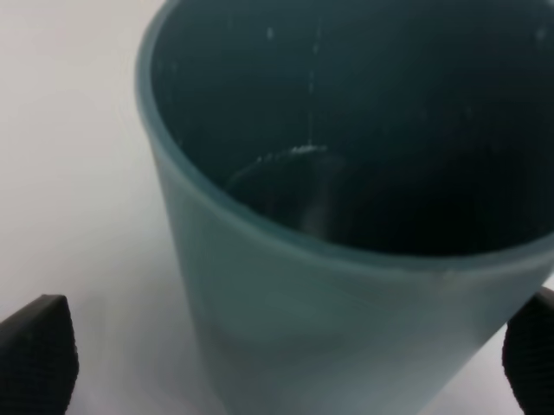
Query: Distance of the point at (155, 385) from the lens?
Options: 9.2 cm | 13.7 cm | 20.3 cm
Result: 13.7 cm
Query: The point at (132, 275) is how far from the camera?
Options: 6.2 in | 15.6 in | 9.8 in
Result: 6.2 in
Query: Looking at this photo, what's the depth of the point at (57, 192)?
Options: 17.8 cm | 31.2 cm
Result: 17.8 cm
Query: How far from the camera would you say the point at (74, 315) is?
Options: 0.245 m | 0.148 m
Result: 0.148 m
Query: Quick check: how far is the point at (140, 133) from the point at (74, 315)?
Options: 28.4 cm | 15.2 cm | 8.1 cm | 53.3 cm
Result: 8.1 cm
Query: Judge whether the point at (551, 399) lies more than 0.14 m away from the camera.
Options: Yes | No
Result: No
